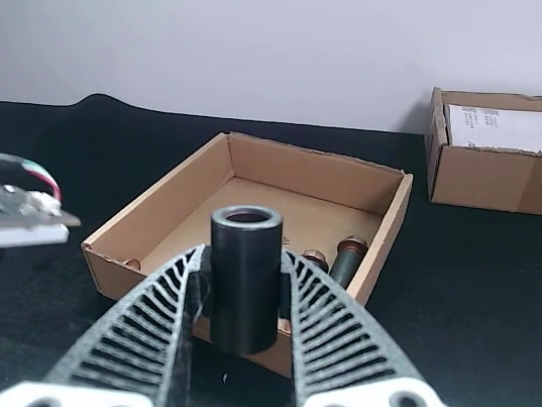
1. Please tell me the depth of the surface at (90,199) as seen from the camera.
[A] 1.4 inches
[B] 3.1 inches
[C] 14.6 inches
[D] 6.7 inches
C
2. how far between the surface at (540,82) and the surface at (241,11)
[A] 7.0 inches
[B] 4.6 inches
[C] 3.1 inches
[D] 10.6 inches
D
3. Need the closer of the surface at (170,89) and the surface at (241,11) to the camera.
[A] the surface at (170,89)
[B] the surface at (241,11)
B
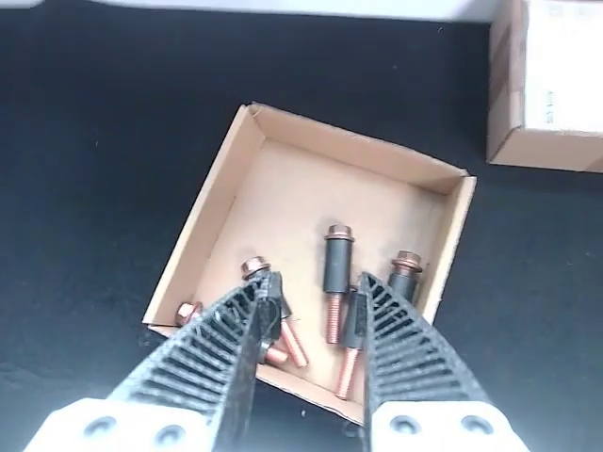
4. Please tell me the depth of the box floor at pixel (291,187) as seen from the camera.
[A] 12.2 inches
[B] 21.2 inches
A
5. how far between the box floor at pixel (291,187) and the surface at (215,315)
[A] 13.1 inches
[B] 8.1 inches
[C] 21.0 inches
B
6. Need the closer of the surface at (447,76) and the surface at (583,299) to the camera.
[A] the surface at (447,76)
[B] the surface at (583,299)
B
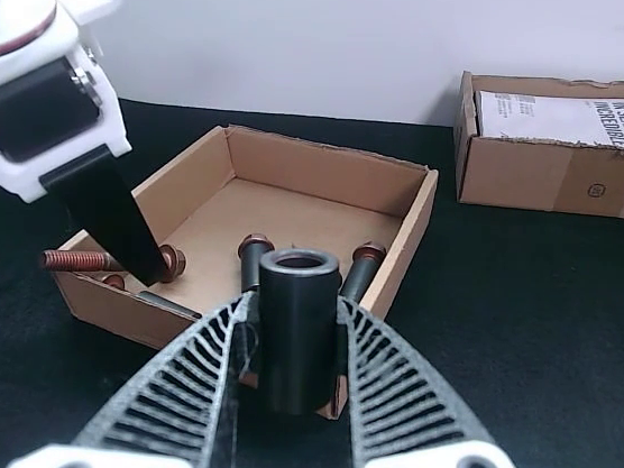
7. Please tell me the depth of the box at pixel (401,246) as seen from the camera.
[A] 16.3 inches
[B] 9.7 inches
B
8. how far between the upright black sleeve at pixel (299,320) and the box at pixel (401,246)
[A] 2.5 inches
[B] 5.4 inches
[C] 1.1 inches
[D] 0.5 inches
B
9. Need the closer of the upright black sleeve at pixel (299,320) and the surface at (612,33) to the camera.
[A] the surface at (612,33)
[B] the upright black sleeve at pixel (299,320)
B
